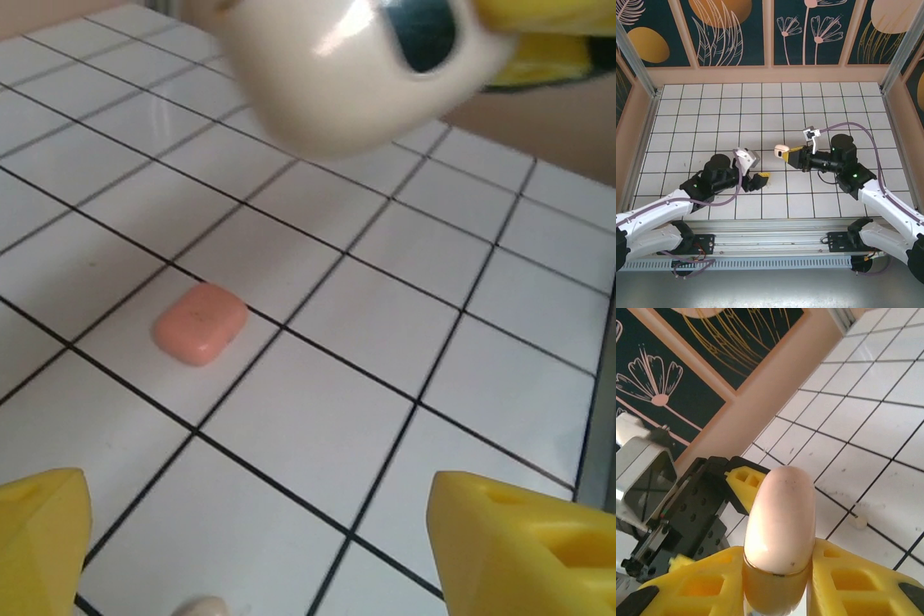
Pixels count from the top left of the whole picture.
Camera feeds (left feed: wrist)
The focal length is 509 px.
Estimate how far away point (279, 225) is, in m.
0.427
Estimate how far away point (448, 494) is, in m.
0.086
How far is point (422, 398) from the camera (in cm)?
32.5
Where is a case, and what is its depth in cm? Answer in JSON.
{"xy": [343, 71], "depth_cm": 7.7}
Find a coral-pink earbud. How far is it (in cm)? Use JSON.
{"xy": [200, 322], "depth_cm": 31.9}
